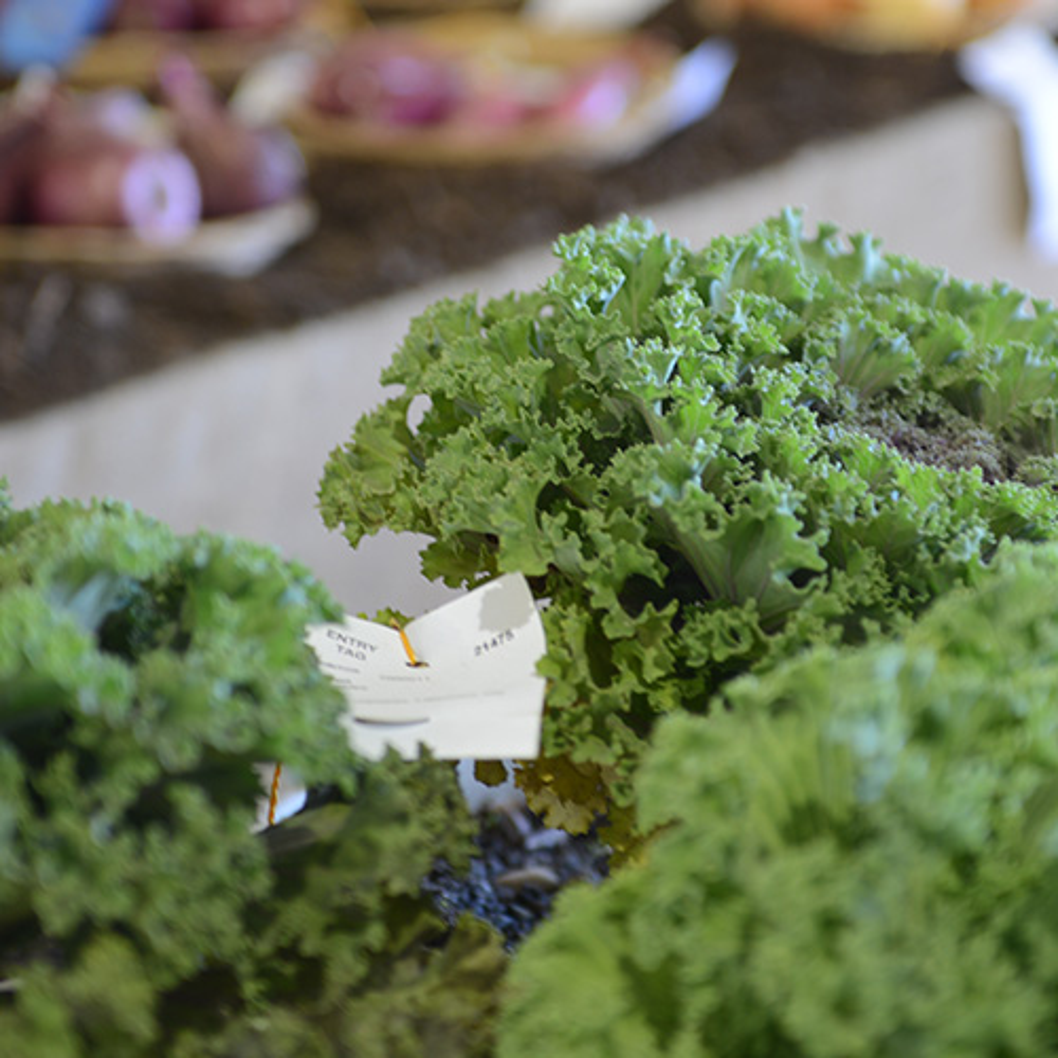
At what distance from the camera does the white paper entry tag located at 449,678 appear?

70.0 cm.

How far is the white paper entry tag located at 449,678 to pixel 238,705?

13.1 cm.

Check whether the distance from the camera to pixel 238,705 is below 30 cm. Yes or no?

No.

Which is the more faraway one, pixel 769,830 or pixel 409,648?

Pixel 409,648.

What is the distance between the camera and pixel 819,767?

55.5 cm.

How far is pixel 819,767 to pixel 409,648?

20.5 cm.

